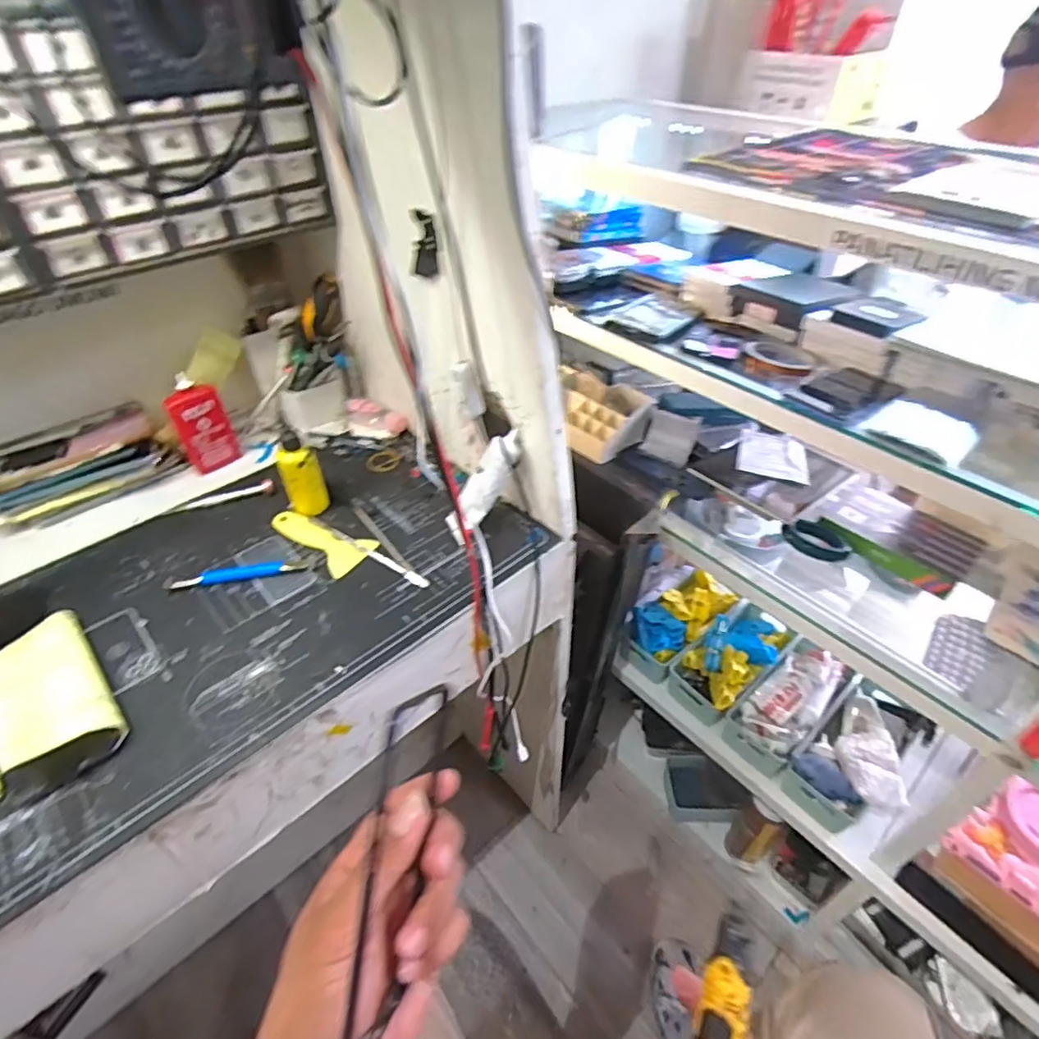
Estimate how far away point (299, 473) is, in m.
0.598
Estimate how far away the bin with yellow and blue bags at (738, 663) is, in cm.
99.8
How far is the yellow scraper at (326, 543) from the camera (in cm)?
60.6
